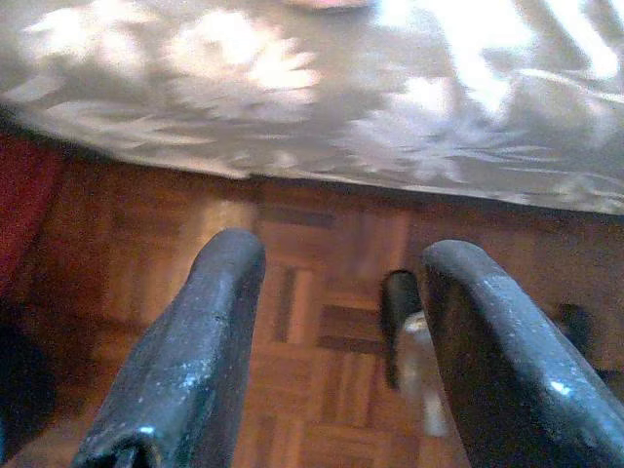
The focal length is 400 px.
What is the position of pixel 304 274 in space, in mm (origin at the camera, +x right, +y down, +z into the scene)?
(-15, 70, 692)

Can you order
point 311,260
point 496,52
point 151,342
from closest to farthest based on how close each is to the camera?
point 151,342 < point 496,52 < point 311,260

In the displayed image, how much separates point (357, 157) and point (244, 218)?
37.1 cm

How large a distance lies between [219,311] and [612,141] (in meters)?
0.363

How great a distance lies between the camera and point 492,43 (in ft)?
0.857

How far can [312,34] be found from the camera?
26.0cm

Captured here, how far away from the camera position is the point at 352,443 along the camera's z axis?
700mm

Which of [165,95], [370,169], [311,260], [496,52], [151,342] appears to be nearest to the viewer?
[151,342]

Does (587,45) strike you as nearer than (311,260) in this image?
Yes

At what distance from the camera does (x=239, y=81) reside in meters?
0.284

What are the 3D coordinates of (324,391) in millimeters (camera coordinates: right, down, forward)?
(20, 279, 700)

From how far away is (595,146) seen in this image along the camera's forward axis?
1.039 feet

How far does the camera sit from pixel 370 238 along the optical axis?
2.267 ft

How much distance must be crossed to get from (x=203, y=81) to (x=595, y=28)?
0.272m

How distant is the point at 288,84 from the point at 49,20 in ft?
0.564

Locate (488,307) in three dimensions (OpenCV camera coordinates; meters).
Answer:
(0.031, 0.013, 0.069)

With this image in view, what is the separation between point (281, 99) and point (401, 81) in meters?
0.087

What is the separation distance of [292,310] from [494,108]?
0.497 m

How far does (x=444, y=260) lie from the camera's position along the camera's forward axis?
91mm

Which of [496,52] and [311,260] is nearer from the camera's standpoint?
[496,52]

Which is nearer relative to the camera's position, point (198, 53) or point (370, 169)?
point (198, 53)

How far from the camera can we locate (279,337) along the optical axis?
0.696m

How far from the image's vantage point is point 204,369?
0.185ft
